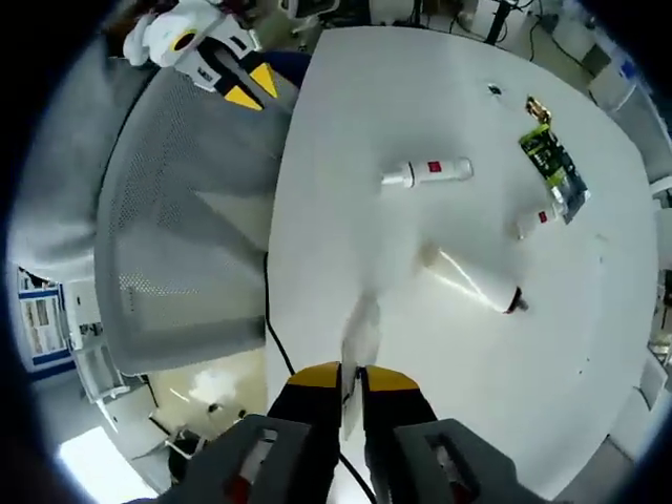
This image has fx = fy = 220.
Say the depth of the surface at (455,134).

about 9.9 in

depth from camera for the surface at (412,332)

about 10.3 in

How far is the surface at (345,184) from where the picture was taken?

about 10.8 in

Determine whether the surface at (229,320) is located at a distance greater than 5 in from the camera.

yes

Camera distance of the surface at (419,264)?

about 10.3 in

